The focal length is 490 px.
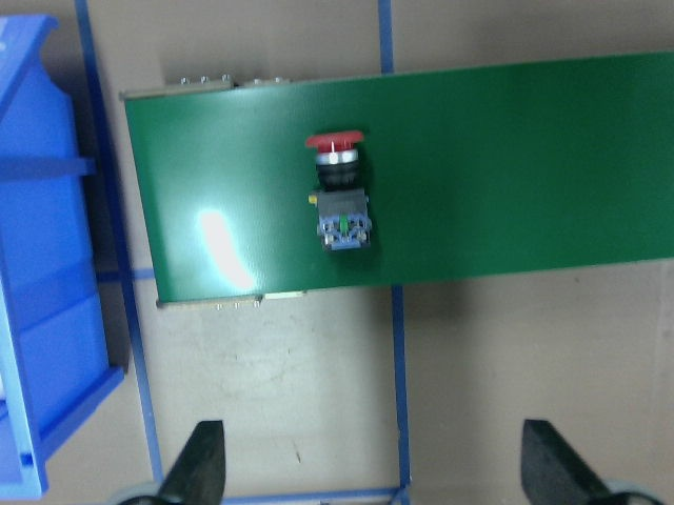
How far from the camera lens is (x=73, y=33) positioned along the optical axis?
39.1cm

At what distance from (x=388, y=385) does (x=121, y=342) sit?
249 mm

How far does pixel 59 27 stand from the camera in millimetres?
391

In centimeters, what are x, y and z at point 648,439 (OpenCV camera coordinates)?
(29.8, 17.9, 47.0)

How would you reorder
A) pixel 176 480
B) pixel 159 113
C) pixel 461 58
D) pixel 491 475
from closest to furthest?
1. pixel 176 480
2. pixel 159 113
3. pixel 461 58
4. pixel 491 475

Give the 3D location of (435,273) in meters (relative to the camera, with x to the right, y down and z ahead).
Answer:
(0.071, 0.014, 0.363)

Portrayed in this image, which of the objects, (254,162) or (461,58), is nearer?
(254,162)

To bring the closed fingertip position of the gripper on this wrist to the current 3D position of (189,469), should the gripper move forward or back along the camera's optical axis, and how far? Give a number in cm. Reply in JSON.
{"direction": "back", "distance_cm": 4.4}

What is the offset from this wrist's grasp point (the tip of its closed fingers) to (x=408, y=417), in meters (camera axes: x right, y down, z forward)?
(0.052, 0.097, 0.303)

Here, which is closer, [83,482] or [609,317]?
[609,317]

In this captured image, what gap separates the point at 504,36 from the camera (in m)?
0.392

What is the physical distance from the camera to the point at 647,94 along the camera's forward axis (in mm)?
340

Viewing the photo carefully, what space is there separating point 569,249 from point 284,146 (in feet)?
0.724

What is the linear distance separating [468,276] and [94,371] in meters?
0.321

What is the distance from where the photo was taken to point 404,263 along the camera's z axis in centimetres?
36.2

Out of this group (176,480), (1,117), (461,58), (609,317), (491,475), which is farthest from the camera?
(491,475)

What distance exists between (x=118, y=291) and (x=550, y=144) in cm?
37.6

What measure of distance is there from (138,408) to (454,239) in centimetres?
33.3

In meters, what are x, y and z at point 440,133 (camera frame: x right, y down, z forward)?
(0.071, -0.086, 0.344)

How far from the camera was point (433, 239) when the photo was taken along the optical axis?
1.177 ft

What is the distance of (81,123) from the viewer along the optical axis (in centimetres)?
40.7

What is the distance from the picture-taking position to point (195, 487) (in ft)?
0.381

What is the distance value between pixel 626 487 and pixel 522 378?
0.162 meters

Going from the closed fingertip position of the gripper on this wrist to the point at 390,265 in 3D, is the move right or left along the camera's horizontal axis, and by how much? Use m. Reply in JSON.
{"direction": "right", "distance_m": 0.025}

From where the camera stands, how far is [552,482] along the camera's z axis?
124mm

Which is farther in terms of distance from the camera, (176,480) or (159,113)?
(159,113)

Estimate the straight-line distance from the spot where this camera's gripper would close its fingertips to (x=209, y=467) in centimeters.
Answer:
5.7
